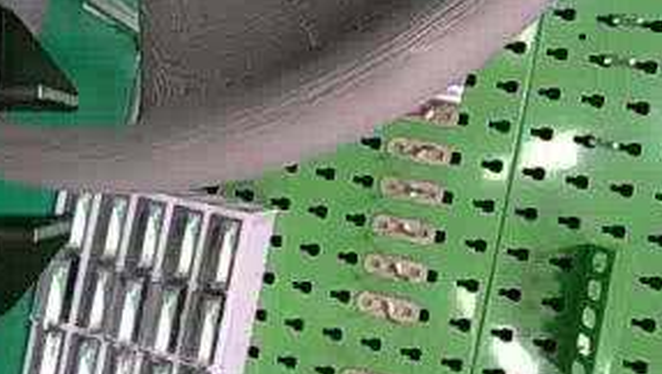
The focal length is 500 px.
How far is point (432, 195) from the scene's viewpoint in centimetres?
58.3

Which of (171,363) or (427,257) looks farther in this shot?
(427,257)

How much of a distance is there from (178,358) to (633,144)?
52.6 cm

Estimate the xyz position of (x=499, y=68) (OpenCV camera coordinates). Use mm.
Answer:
(188, -134, 578)

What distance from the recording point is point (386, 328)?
59.4cm

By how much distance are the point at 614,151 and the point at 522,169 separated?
0.312 feet

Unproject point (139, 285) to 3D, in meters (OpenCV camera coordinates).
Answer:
(-0.192, 0.099, 0.485)

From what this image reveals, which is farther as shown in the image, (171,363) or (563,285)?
(563,285)

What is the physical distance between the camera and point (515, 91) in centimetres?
58.0

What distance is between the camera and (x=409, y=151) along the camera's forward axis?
23.07 inches

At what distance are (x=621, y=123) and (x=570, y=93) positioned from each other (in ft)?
0.20

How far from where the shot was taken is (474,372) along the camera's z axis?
0.58m

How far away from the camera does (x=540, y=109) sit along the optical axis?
22.54 inches

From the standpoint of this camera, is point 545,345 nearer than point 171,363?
No

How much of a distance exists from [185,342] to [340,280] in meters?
0.20

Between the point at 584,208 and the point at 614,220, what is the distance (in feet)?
0.10

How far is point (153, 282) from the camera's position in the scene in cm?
48.0

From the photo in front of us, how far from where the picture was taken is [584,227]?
1.871ft

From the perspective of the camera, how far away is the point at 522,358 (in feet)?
1.90

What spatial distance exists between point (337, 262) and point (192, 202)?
0.20m

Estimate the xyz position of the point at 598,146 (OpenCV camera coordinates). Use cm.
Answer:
(28.7, -4.4, 56.9)
